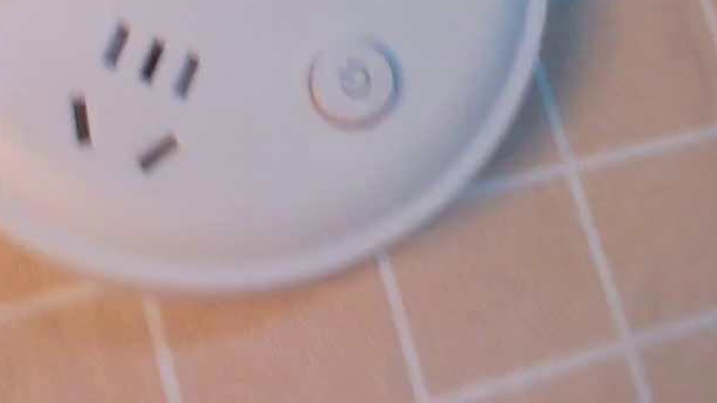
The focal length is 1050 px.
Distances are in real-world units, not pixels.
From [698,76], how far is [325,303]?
0.354ft

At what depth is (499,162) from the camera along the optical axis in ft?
0.768

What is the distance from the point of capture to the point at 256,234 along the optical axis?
0.190 metres

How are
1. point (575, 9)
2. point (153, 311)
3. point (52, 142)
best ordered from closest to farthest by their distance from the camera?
point (52, 142) → point (153, 311) → point (575, 9)

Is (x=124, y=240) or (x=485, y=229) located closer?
(x=124, y=240)

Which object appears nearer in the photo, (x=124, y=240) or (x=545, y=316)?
(x=124, y=240)

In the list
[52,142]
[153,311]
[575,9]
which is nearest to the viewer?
[52,142]

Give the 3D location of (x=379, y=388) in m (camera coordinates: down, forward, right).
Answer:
(0.039, 0.218, 0.004)

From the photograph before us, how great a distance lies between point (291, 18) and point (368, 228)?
4.2 cm

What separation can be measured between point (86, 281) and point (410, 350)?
0.067m

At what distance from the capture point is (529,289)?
22.9 cm

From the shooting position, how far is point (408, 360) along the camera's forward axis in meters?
0.220

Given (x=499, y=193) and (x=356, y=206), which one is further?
(x=499, y=193)

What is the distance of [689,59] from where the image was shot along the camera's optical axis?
9.85 inches

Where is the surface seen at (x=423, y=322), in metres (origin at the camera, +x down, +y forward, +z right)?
(0.026, 0.223, 0.014)

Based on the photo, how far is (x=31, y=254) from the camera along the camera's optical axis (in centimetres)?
20.8

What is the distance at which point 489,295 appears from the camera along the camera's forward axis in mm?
227

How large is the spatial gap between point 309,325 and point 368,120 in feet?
0.157

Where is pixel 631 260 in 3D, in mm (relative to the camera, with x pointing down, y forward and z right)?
(14, 236, 62)

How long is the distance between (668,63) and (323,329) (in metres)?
0.106

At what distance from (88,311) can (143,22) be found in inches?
2.29

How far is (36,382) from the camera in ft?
0.673

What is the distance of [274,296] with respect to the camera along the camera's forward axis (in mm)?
217
